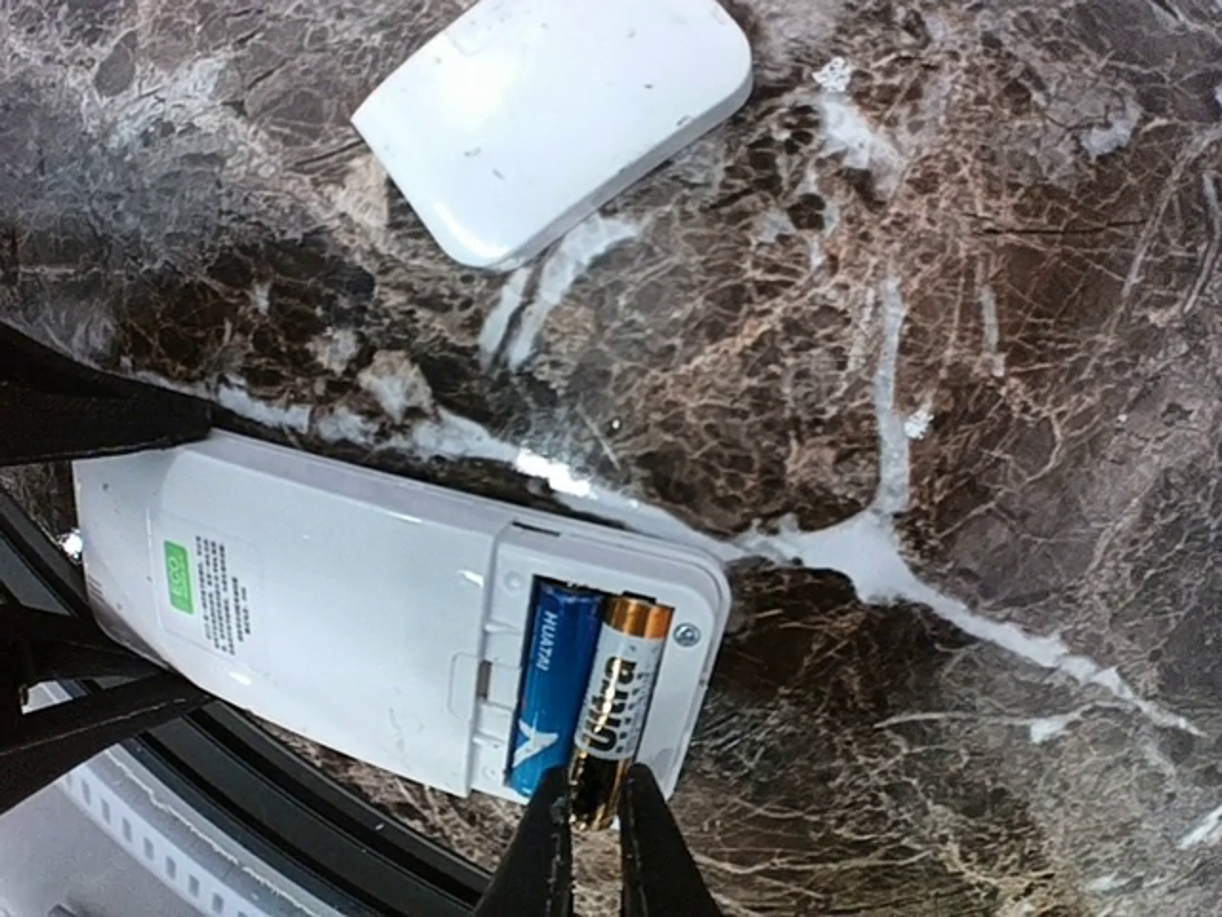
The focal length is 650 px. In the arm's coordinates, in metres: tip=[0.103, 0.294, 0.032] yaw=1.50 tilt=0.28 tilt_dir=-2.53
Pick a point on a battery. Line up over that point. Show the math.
Battery: pixel (634, 625)
Spot straight below the gripper: (601, 771)
Error right in the picture ≈ 0.004 m
Error up in the picture ≈ 0.027 m
Picture right, in the arm's axes = (cos(yaw), sin(yaw)) = (cos(1.50), sin(1.50)) = (0.071, 0.997)
Picture up, in the arm's axes = (-sin(yaw), cos(yaw)) = (-0.997, 0.071)
Move = error right * picture right + error up * picture up = 0.004 * (0.071, 0.997) + 0.027 * (-0.997, 0.071) = (-0.027, 0.006) m
Goal = tip + move = (0.103, 0.294) + (-0.027, 0.006) = (0.076, 0.300) m
Length of the move = sqrt((-0.027)^2 + 0.006^2) = 0.028 m
Lined up before the move (within 0.02 m)? 0.028 >= 0.02, so no
